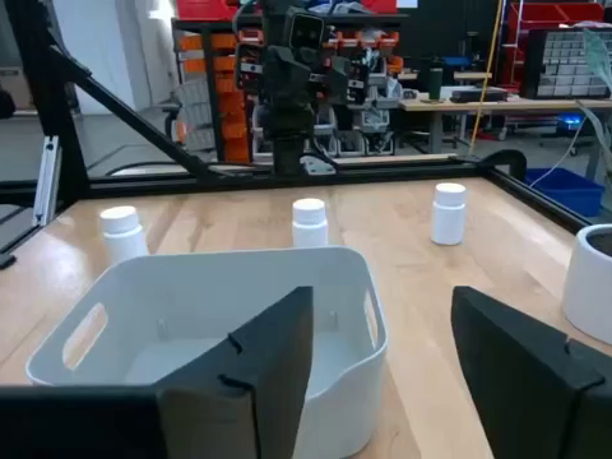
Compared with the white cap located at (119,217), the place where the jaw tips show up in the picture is lower.
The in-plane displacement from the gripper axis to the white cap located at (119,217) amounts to 24.7 cm to the left and 8.3 cm down.
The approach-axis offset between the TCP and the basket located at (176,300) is 19.5 cm.
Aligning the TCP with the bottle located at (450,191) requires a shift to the right.
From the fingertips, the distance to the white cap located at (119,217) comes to 40.9 cm.
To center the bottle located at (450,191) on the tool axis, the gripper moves 12.0 cm to the right and 7.4 cm down.
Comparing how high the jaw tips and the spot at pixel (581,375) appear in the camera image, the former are higher.
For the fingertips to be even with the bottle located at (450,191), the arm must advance 38.5 cm.
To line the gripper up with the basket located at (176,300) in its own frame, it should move 14.5 cm to the left and 11.3 cm down.
